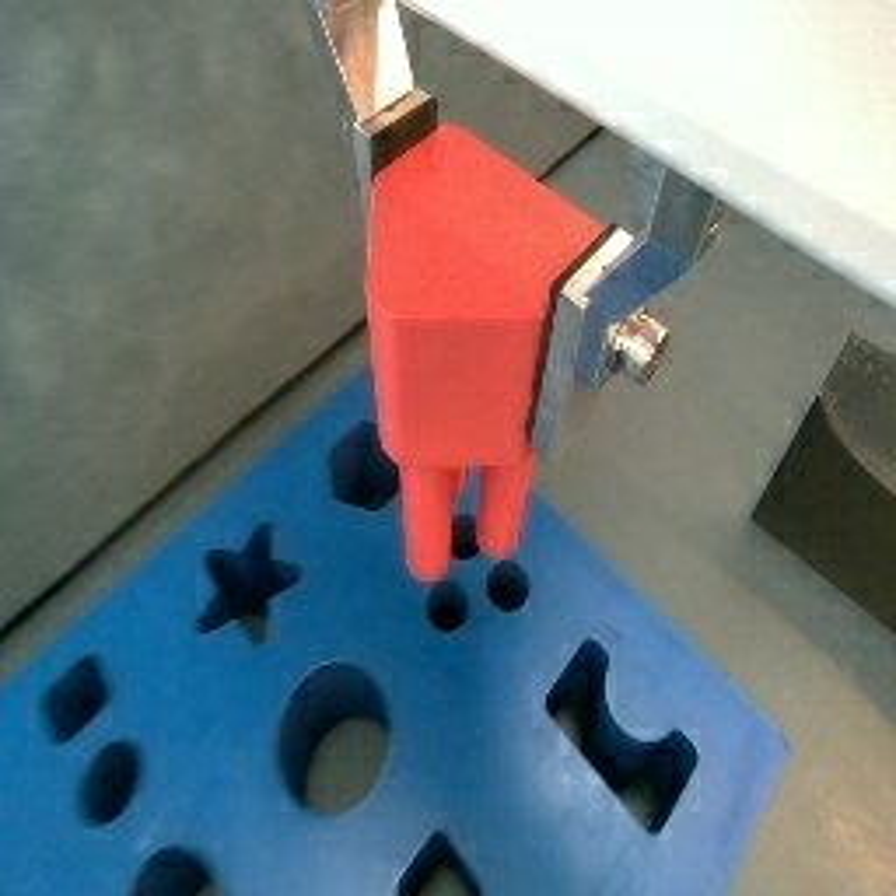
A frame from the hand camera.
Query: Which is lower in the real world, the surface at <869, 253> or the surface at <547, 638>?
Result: surface at <547, 638>
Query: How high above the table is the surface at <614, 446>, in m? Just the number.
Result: 0.000
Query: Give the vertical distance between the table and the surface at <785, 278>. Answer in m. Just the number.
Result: 0.000
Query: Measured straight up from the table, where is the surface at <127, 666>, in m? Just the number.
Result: 0.048
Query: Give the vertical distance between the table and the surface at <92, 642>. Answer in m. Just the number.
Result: 0.048
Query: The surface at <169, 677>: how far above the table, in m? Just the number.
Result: 0.049
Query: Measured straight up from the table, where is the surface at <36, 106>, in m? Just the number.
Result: 0.130
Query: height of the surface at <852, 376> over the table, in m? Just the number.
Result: 0.025
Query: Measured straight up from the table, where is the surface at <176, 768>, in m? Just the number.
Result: 0.049
